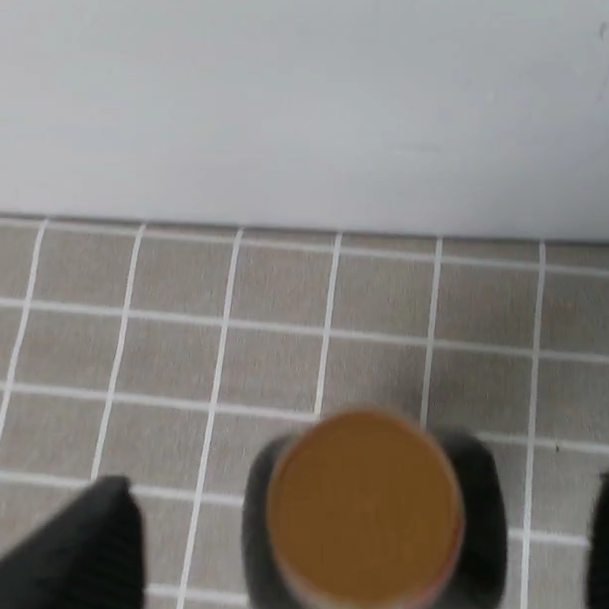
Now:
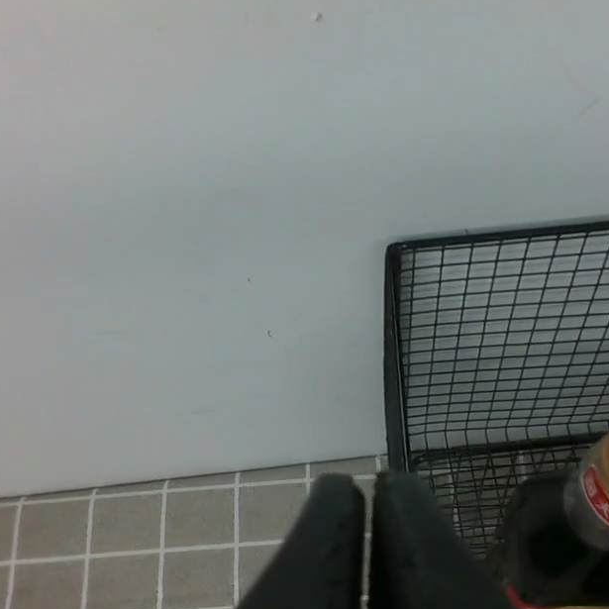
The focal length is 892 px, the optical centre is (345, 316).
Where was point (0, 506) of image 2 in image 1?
[112, 233]
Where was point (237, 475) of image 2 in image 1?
[438, 244]
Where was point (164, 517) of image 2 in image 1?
[333, 286]
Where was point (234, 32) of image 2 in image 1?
out of view
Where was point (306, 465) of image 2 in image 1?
[540, 246]
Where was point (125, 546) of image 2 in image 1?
[276, 317]
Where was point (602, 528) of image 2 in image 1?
out of view
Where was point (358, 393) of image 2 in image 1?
out of view
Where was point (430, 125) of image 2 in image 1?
out of view
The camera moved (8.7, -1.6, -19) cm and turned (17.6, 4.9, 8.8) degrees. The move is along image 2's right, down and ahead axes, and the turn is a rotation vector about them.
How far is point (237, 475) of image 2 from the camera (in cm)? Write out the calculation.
Same point in image 1: (438, 244)
Lens distortion: small
Corrected for the turn = (438, 244) rotated by (-17.6, -4.9, -8.8) degrees = (371, 513)
Shift in x = 371 - 237 = 134 px
Pixels from centre = 371 - 345 = 26 px
Depth = (focal length * move right - pixels from centre * move ahead) / shift = (892 * 8.7 - 26 * (-19)) / 134 = (7760.4 - (-494)) / 134 = 8254.4 / 134 = 61.6 cm
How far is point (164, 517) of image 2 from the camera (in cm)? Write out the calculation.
Same point in image 1: (333, 286)
Lens distortion: small
Corrected for the turn = (333, 286) rotated by (-17.6, -4.9, -8.8) degrees = (271, 574)
Shift in x = 271 - 164 = 107 px
Pixels from centre = 271 - 345 = -74 px
Depth = (focal length * move right - pixels from centre * move ahead) / shift = (892 * 8.7 - (-74) * (-19)) / 107 = (7760.4 - 1406) / 107 = 6354.4 / 107 = 59.4 cm
